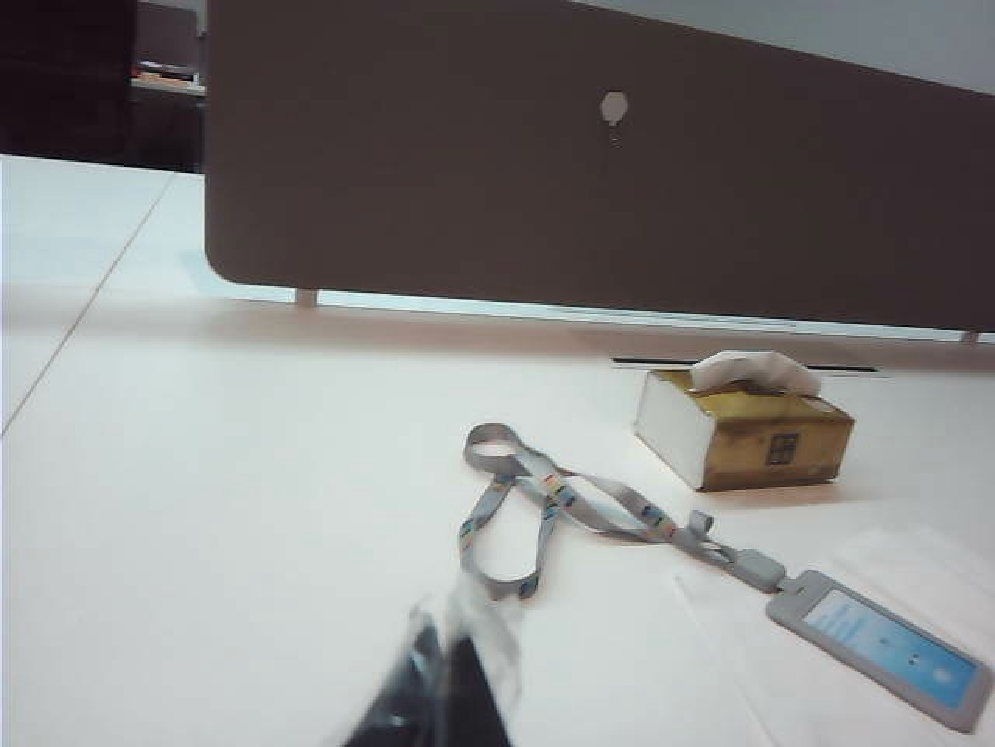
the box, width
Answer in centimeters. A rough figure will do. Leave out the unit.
8
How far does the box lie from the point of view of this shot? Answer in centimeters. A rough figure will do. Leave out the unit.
53
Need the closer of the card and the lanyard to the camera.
card
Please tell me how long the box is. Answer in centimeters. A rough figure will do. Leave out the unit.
17
